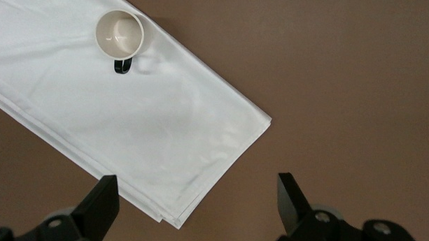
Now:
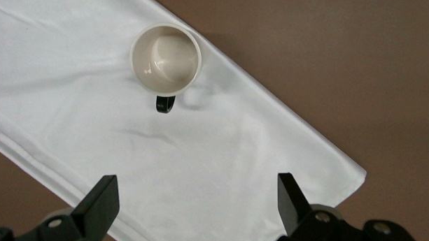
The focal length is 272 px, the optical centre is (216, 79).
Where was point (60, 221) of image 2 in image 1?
on the gripper
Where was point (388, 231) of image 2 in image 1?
on the gripper
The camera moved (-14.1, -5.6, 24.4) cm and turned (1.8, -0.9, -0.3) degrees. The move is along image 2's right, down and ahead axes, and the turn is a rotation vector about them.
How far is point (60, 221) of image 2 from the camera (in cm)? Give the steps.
In image 1: it moves with the camera, so can't triangulate
Depth by eye ≈ 10.3 cm
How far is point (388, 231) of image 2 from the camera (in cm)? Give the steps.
In image 1: it moves with the camera, so can't triangulate
Depth by eye ≈ 9.3 cm
